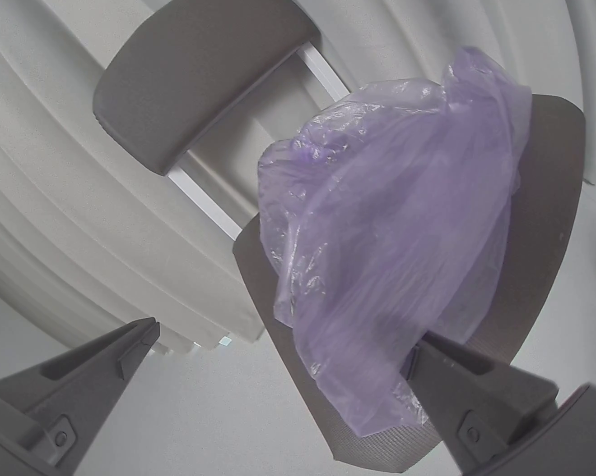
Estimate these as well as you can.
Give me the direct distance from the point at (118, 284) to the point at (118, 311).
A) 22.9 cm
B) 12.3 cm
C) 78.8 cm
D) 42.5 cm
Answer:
A)
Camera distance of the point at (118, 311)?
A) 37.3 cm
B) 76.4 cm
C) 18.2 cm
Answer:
B)
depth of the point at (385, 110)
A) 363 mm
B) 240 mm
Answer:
B)
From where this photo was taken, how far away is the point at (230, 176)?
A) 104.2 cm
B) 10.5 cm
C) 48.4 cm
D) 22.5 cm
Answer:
C)
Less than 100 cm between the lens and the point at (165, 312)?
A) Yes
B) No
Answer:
A)
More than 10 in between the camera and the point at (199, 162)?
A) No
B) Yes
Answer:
B)
